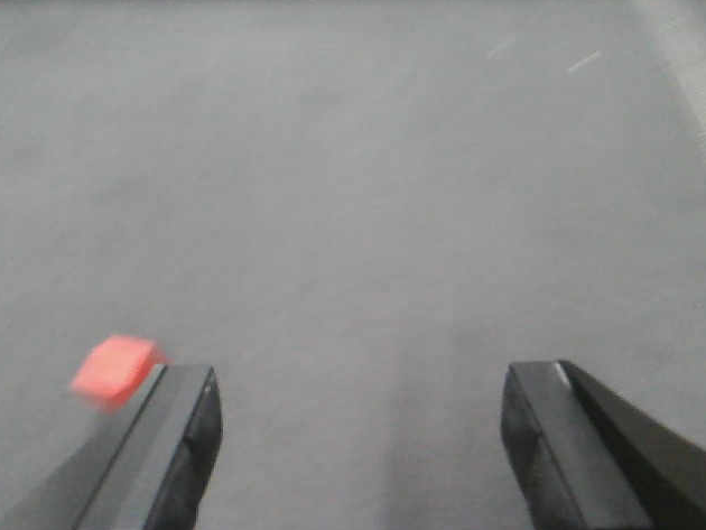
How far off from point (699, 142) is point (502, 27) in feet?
0.901

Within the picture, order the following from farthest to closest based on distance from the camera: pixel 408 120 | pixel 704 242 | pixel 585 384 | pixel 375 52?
pixel 375 52 → pixel 408 120 → pixel 704 242 → pixel 585 384

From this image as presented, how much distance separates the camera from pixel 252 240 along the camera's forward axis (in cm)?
48.2

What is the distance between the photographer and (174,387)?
0.107m

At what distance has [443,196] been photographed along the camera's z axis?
49.7 centimetres

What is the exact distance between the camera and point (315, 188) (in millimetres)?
518

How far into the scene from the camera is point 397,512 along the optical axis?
332 millimetres

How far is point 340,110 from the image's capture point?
1.944 ft

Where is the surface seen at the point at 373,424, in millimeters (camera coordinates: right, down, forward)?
(14, 104, 367)

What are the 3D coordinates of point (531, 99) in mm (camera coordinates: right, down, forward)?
(186, -173, 575)

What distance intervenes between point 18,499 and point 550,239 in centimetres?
42.1

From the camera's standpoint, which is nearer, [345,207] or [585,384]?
[585,384]

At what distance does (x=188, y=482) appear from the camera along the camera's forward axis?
97 millimetres

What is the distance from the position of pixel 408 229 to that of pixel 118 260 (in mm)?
251

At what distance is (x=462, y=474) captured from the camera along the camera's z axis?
0.343 metres

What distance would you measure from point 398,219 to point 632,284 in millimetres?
190

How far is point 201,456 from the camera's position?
10.5 centimetres

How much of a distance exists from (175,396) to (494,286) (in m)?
0.356

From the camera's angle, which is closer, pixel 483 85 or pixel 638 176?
pixel 638 176

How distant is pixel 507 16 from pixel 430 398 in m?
0.528

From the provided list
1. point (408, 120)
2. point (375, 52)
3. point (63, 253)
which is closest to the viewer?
point (63, 253)

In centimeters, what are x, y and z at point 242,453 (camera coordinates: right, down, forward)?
(-7.1, 12.1, 36.3)

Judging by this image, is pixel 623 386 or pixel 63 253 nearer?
pixel 623 386
